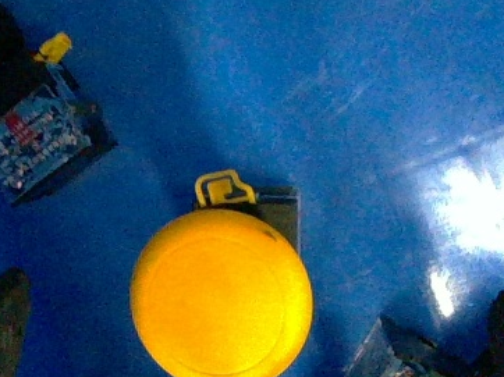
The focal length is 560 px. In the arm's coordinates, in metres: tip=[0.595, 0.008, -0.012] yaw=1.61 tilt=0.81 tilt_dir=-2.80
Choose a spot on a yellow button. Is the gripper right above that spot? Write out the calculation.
Yellow button: at (222, 299)
Going straight down, the gripper lands at: (259, 289)
Error right in the picture ≈ -0.007 m
Error up in the picture ≈ -0.002 m
Picture right, in the arm's axes = (cos(yaw), sin(yaw)) = (cos(1.61), sin(1.61)) = (-0.039, 0.999)
Picture up, in the arm's axes = (-sin(yaw), cos(yaw)) = (-0.999, -0.039)
Move = error right * picture right + error up * picture up = -0.007 * (-0.039, 0.999) + (-0.002) * (-0.999, -0.039) = (0.002, -0.007) m
Goal = tip + move = (0.595, 0.008) + (0.002, -0.007) = (0.597, 0.001) m
Length of the move = sqrt(0.002^2 + (-0.007)^2) = 0.007 m
Lined up (within 0.02 m)? 0.007 < 0.02, so yes
